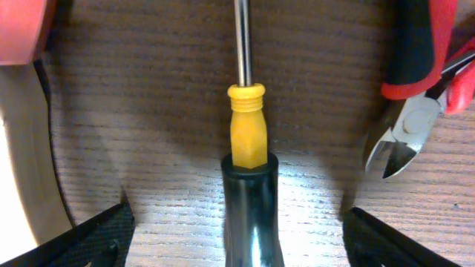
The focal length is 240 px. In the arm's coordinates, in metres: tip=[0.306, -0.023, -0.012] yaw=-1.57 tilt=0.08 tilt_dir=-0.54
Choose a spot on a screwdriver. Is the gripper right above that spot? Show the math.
Screwdriver: at (247, 133)
Going straight down, the gripper lands at: (237, 219)
Offset right in the image: about 0.002 m
Offset up in the image: about 0.040 m
Image right, in the arm's axes = (cos(yaw), sin(yaw)) = (cos(-1.57), sin(-1.57)) = (0.001, -1.000)
Image up, in the arm's axes = (-sin(yaw), cos(yaw)) = (1.000, 0.001)
Move = offset right * image right + offset up * image up = 0.002 * (0.001, -1.000) + 0.040 * (1.000, 0.001) = (0.040, -0.002) m
Target = tip + move = (0.306, -0.023) + (0.040, -0.002) = (0.346, -0.025) m
Distance to move = sqrt(0.040^2 + (-0.002)^2) = 0.040 m
Lined up (within 0.02 m)? 0.040 >= 0.02, so no
